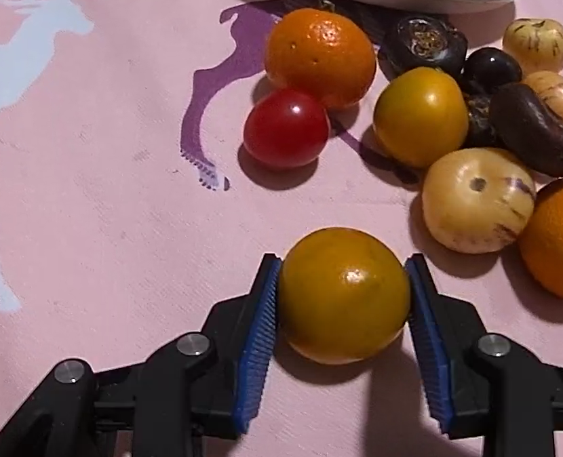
Tell me by how much the point at 217,71 is farther from the camera than the point at 233,171.
[a] 5.8 cm
[b] 2.7 cm
[c] 0.6 cm
[d] 1.2 cm
Answer:
b
How much distance lies between the point at 538,21 and the point at 217,71, point to point?
[a] 18.3 cm
[b] 39.5 cm
Answer:
a
what is distance of the point at 260,78 to the camera
[a] 38.5 cm
[b] 8.4 cm
[c] 18.0 cm
[d] 3.9 cm
Answer:
c
From where the camera stands, is the point at 465,312 or the point at 538,21 closer?
[a] the point at 538,21
[b] the point at 465,312
Answer:
b
What depth does the camera see the point at 204,34 at?
[a] 12.6 cm
[b] 19.2 cm
Answer:
b
Say the depth of the point at 338,391.
[a] 22.4 cm
[b] 11.7 cm
[c] 82.8 cm
[d] 43.1 cm
Answer:
b
